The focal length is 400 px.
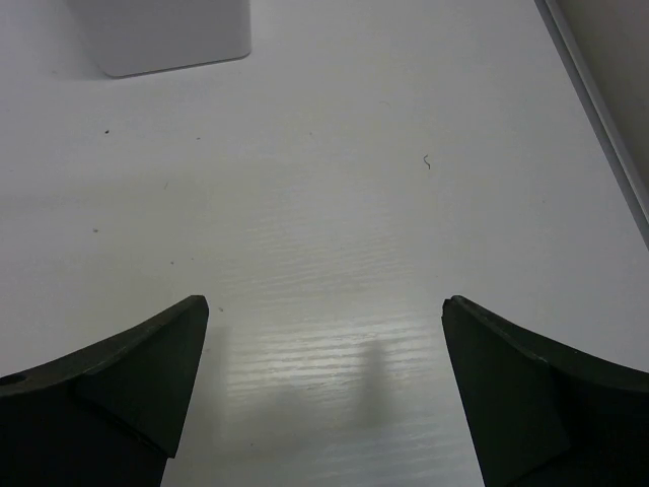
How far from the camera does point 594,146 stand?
26.6cm

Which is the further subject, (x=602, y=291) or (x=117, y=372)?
(x=602, y=291)

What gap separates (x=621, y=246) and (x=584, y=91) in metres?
0.123

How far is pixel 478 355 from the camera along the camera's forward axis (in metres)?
0.118

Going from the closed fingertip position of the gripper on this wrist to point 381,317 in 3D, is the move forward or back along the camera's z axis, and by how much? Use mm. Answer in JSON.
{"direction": "forward", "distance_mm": 57}

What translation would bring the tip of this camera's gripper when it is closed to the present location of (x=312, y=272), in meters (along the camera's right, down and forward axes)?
(-0.007, -0.009, 0.061)

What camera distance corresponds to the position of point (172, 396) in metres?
0.118

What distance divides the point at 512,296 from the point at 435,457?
0.094 m

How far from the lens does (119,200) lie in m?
0.211

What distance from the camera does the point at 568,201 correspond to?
0.246 metres

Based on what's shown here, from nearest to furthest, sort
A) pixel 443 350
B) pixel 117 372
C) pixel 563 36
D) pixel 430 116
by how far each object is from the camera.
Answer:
1. pixel 117 372
2. pixel 443 350
3. pixel 430 116
4. pixel 563 36

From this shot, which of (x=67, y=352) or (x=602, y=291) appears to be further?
(x=602, y=291)

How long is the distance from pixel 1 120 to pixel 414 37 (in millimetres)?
261

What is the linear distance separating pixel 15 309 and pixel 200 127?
13.2cm

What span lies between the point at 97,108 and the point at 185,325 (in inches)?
6.71

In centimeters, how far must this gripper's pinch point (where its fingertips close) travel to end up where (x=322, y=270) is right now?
6.3

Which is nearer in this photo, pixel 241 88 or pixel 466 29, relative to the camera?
pixel 241 88

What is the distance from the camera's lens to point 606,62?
12.39 inches

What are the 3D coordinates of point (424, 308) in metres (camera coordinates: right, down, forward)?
(0.049, 0.032, 0.210)

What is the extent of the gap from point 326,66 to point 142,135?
12.3cm

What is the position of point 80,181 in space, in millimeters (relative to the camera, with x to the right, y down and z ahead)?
(-135, -36, 212)

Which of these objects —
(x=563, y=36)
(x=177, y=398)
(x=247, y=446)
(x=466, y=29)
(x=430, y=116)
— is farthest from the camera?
(x=563, y=36)

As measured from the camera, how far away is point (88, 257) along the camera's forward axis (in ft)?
0.650

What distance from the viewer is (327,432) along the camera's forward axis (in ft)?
0.600

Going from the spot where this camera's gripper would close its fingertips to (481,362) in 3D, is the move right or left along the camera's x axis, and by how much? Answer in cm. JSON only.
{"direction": "right", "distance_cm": 4.6}

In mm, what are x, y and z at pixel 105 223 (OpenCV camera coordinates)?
(-117, -13, 205)

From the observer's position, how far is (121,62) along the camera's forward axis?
22.1cm
